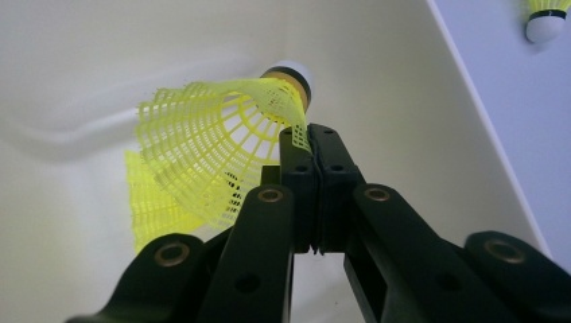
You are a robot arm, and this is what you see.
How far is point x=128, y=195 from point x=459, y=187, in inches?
Roughly 10.2 in in a straight line.
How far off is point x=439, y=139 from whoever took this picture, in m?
Maybe 0.252 m.
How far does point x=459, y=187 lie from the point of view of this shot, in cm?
Its depth is about 24.9 cm.
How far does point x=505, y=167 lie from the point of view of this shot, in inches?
Around 10.3 in.
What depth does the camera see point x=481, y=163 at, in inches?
Around 10.1 in.
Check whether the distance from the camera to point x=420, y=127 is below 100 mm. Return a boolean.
false
